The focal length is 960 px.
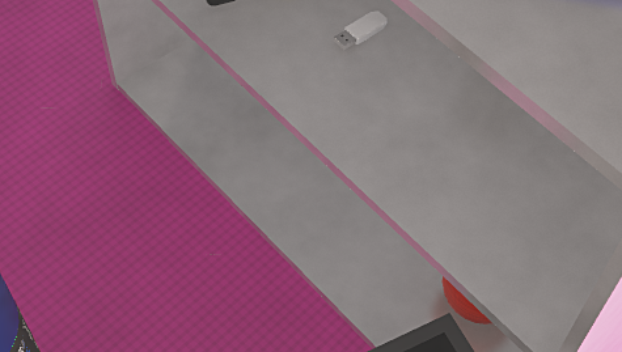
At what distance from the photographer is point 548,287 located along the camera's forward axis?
60.7 centimetres

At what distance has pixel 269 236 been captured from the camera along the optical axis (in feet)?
2.78

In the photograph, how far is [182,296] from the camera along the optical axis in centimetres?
82.3

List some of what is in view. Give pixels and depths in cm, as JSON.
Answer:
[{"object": "USB stick", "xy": [360, 29], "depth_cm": 72.0}]

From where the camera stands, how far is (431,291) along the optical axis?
81.9 cm

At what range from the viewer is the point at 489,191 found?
0.65m

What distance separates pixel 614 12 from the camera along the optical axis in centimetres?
48.2

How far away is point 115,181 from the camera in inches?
35.00
